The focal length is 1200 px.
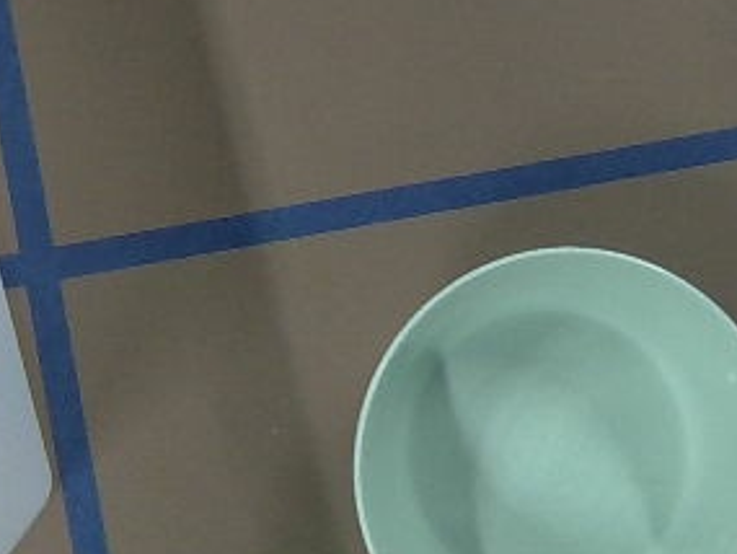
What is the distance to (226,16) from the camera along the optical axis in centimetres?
37.5

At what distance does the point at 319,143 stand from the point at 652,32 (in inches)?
4.45

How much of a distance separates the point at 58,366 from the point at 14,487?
0.198 feet

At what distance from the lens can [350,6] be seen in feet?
1.236

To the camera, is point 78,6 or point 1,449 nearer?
point 1,449

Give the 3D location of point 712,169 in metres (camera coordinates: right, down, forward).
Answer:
(0.111, -0.035, 0.380)

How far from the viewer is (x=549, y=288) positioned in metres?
0.363

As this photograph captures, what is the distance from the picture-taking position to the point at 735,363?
351 millimetres

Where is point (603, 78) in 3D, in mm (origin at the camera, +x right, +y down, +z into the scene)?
(75, -63, 379)

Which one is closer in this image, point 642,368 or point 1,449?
point 1,449

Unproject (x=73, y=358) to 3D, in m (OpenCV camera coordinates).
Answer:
(-0.088, 0.024, 0.369)

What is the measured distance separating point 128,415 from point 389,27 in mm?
144

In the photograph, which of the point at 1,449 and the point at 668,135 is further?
the point at 668,135

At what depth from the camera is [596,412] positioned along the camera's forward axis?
373mm

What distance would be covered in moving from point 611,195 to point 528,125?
35 millimetres

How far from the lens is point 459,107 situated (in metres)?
0.377

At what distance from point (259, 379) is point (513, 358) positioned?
7.8 cm

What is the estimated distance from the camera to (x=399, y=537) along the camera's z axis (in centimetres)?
35.8

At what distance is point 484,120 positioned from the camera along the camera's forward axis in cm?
37.7

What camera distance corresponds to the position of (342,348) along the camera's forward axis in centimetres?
37.3

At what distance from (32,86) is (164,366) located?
93 millimetres
